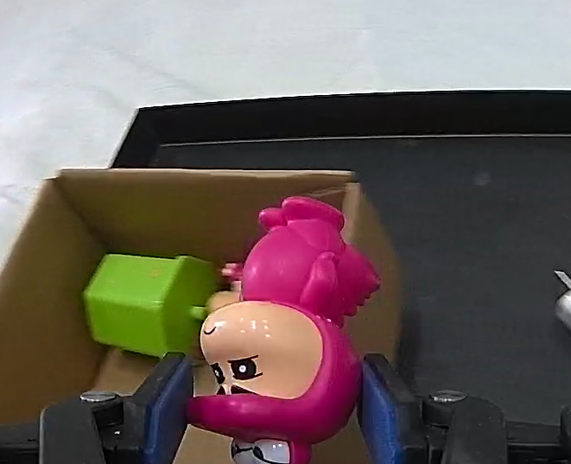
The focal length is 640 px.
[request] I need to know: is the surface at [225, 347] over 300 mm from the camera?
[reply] No.
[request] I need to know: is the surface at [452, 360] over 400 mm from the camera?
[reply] No.
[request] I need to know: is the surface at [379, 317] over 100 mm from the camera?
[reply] Yes.
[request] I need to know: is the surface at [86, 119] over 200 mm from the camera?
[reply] Yes.
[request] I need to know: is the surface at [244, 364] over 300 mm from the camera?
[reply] No.
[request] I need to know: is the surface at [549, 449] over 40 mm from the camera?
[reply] Yes.
